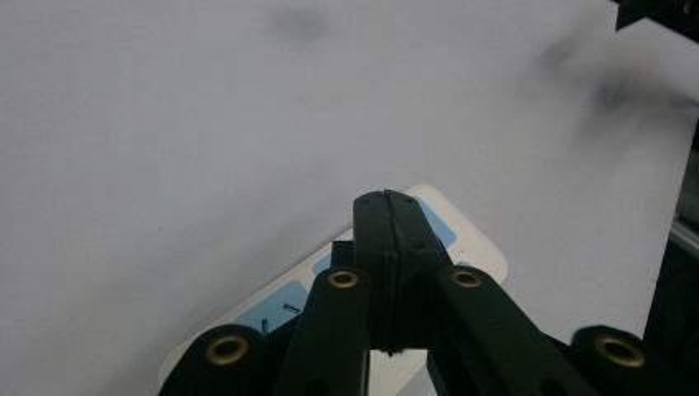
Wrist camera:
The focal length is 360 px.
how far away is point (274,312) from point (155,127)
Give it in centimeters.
about 15.7cm
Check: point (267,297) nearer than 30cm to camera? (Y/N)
Y
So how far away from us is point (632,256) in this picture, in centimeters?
about 25.4cm
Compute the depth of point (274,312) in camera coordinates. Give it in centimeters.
about 16.1cm
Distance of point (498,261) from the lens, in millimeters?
about 196mm
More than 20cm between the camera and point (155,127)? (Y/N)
Y
